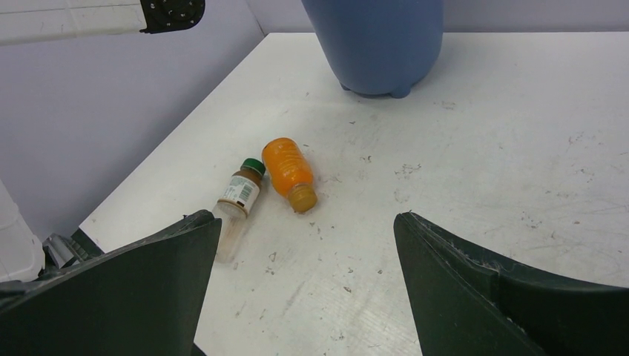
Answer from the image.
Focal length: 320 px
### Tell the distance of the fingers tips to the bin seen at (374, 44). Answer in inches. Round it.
around 16 inches

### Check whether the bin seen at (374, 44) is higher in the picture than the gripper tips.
yes

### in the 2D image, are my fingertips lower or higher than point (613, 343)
higher

